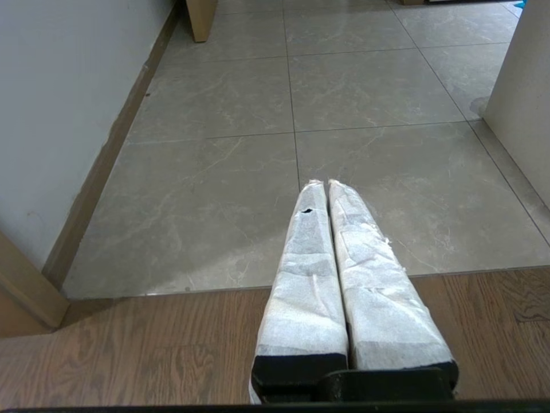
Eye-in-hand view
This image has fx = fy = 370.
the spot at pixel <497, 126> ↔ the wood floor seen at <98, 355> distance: 1.304 meters
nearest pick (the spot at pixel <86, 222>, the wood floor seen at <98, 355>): the wood floor seen at <98, 355>
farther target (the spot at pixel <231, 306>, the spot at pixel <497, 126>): the spot at pixel <497, 126>
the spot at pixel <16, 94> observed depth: 0.838 meters
